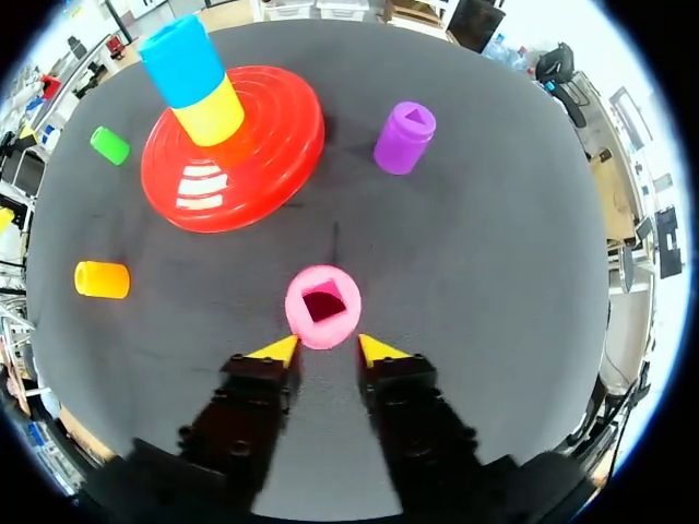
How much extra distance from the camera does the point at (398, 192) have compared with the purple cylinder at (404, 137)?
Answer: 41 mm
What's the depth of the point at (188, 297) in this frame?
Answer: 150 mm
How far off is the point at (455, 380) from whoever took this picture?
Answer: 153 mm
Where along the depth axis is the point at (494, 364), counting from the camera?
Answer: 156 mm
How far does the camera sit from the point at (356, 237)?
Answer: 163 mm
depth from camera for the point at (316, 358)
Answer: 150 mm
